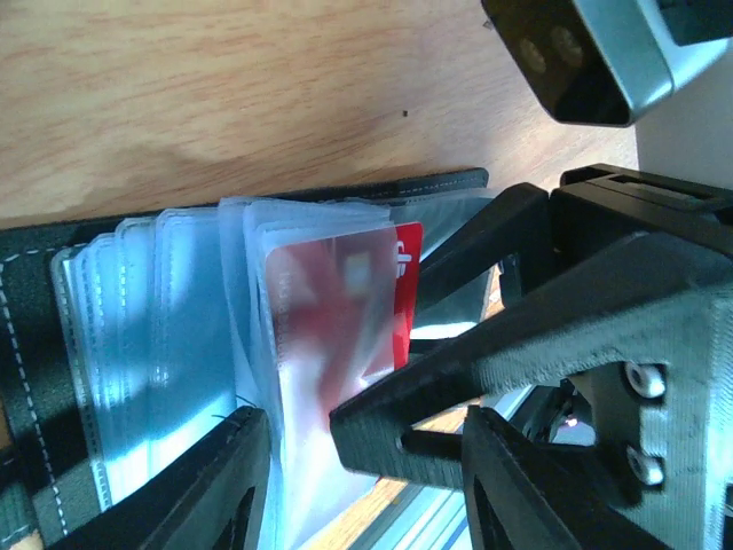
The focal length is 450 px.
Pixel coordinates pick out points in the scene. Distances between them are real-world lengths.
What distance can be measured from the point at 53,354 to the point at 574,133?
24.2 cm

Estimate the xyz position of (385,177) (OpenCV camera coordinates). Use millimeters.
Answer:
(7, -29, 136)

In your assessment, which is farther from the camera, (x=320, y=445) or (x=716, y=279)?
(x=320, y=445)

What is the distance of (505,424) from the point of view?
0.08 meters

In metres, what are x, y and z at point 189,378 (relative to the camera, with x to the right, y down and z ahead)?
(-0.040, 0.025, 0.103)

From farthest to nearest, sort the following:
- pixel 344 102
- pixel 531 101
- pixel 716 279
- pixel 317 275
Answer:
pixel 531 101 → pixel 344 102 → pixel 317 275 → pixel 716 279

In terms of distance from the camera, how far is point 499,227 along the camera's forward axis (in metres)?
0.13

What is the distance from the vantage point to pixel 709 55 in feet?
0.26

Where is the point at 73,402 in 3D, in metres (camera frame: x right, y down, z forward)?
(-0.058, 0.026, 0.089)

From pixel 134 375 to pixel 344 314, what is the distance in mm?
47

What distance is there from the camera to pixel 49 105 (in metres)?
0.07

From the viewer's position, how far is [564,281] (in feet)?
0.29

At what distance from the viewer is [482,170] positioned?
0.17m

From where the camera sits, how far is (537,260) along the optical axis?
0.449 feet

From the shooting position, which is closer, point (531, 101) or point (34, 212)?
point (34, 212)

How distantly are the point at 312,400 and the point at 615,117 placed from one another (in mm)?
87

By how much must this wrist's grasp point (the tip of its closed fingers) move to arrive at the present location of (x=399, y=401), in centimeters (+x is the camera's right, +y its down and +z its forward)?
(0.7, -0.7, -0.3)

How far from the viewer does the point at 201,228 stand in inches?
3.67

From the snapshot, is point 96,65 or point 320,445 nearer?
point 96,65

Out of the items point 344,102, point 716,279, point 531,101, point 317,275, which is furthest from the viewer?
point 531,101

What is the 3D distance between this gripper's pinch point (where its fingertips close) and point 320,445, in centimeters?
1.8

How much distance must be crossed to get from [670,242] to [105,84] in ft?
0.34

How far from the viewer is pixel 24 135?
7.0cm

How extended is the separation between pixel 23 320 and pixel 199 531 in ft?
0.16

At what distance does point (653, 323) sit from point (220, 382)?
0.09 m

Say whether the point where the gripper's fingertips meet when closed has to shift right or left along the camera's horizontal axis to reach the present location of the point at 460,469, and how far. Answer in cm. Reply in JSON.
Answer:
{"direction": "right", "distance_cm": 2.1}

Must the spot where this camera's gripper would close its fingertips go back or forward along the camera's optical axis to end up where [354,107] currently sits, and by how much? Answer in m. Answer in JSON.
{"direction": "forward", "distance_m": 0.023}
